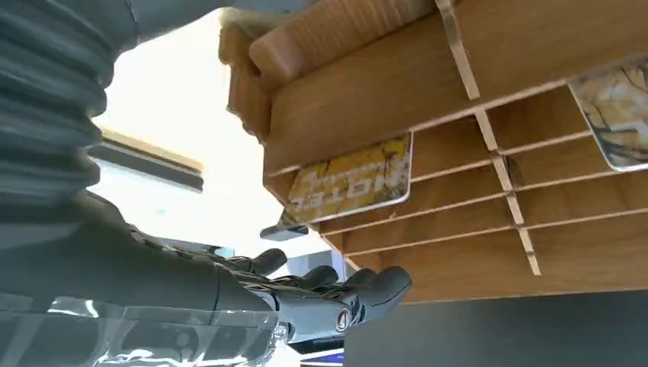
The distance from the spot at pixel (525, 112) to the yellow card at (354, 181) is 2.9 in.
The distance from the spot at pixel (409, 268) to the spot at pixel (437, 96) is 5.7 in.
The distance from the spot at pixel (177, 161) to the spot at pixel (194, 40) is 6.4 in.
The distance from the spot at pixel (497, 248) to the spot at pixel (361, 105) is 5.3 in.
